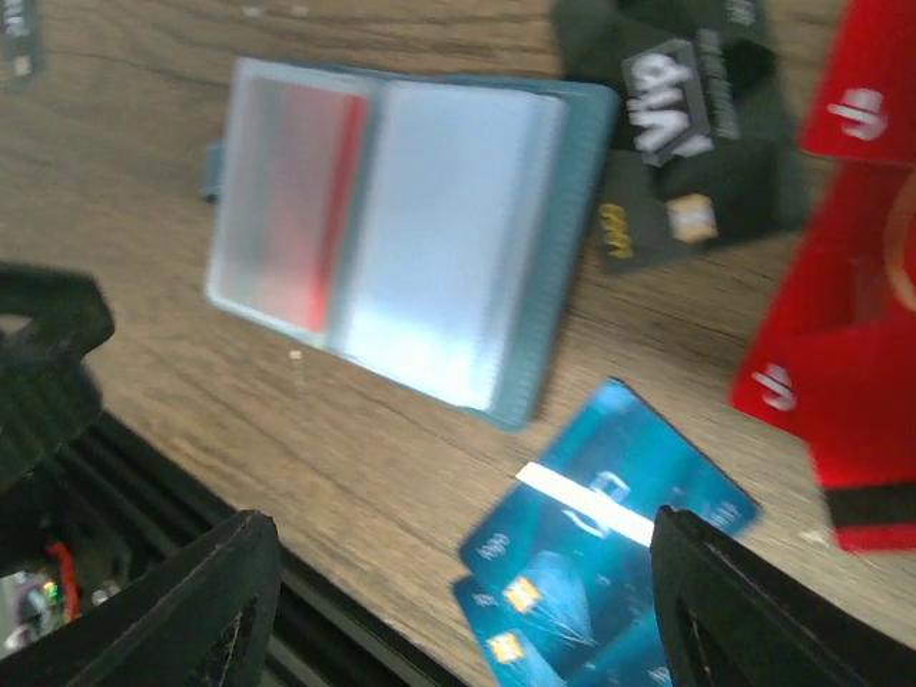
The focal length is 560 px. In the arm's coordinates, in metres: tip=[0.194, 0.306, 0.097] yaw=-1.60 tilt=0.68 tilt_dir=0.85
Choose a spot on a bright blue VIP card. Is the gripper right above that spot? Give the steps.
Bright blue VIP card: pixel (558, 551)
Where the gripper would land: (610, 454)
Gap right in the image ≈ -0.016 m
Gap up in the image ≈ -0.032 m
Image right, in the arm's axes = (cos(yaw), sin(yaw)) = (cos(-1.60), sin(-1.60)) = (-0.029, -1.000)
Image up, in the arm's axes = (-sin(yaw), cos(yaw)) = (1.000, -0.029)
Move = gap right × image right + gap up × image up = -0.016 × (-0.029, -1.000) + (-0.032) × (1.000, -0.029) = (-0.032, 0.017) m
Goal = tip + move = (0.194, 0.306) + (-0.032, 0.017) = (0.162, 0.323) m
Length of the move = √((-0.032)² + 0.017²) = 0.036 m
Lined up (within 0.02 m)? 0.036 ≥ 0.02, so no
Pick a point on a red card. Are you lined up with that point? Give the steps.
Red card: pixel (835, 286)
Where the gripper would land: (610, 454)
Gap right in the image ≈ 0.055 m
Gap up in the image ≈ 0.048 m
Image right, in the arm's axes = (cos(yaw), sin(yaw)) = (cos(-1.60), sin(-1.60)) = (-0.029, -1.000)
Image up, in the arm's axes = (-sin(yaw), cos(yaw)) = (1.000, -0.029)
Move = gap right × image right + gap up × image up = 0.055 × (-0.029, -1.000) + 0.048 × (1.000, -0.029) = (0.046, -0.056) m
Goal = tip + move = (0.194, 0.306) + (0.046, -0.056) = (0.240, 0.250) m
Length of the move = √(0.046² + (-0.056)²) = 0.072 m
Lined up (within 0.02 m)? 0.072 ≥ 0.02, so no
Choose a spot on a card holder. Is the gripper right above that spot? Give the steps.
Card holder: pixel (392, 208)
Where the gripper would land: (610, 454)
Gap right in the image ≈ -0.069 m
Gap up in the image ≈ 0.077 m
Image right, in the arm's axes = (cos(yaw), sin(yaw)) = (cos(-1.60), sin(-1.60)) = (-0.029, -1.000)
Image up, in the arm's axes = (-sin(yaw), cos(yaw)) = (1.000, -0.029)
Move = gap right × image right + gap up × image up = -0.069 × (-0.029, -1.000) + 0.077 × (1.000, -0.029) = (0.079, 0.067) m
Goal = tip + move = (0.194, 0.306) + (0.079, 0.067) = (0.273, 0.373) m
Length of the move = √(0.079² + 0.067²) = 0.104 m
Lined up (within 0.02 m)? 0.104 ≥ 0.02, so no
